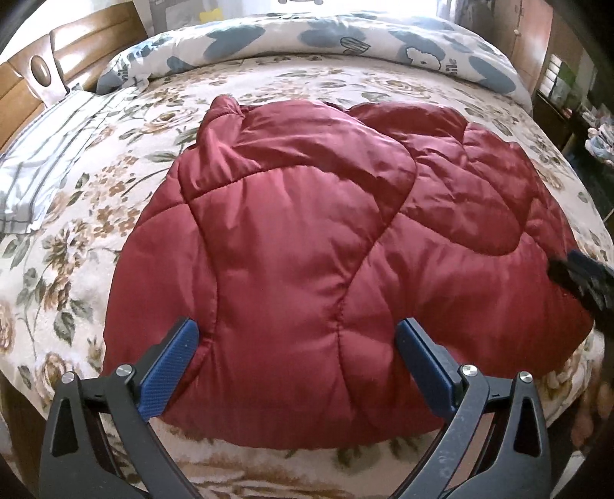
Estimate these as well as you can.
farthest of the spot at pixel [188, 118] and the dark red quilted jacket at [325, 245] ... the spot at pixel [188, 118]
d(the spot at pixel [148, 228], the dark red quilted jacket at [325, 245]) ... 4.4 inches
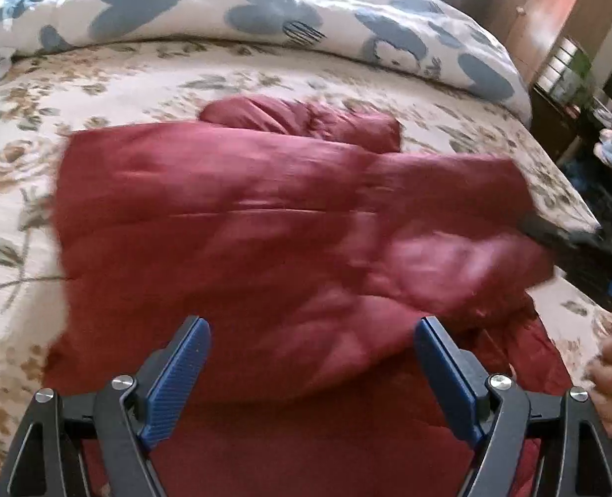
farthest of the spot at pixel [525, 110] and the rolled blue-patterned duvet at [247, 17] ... the spot at pixel [525, 110]
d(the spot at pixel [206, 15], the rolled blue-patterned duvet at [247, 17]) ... 3.8 inches
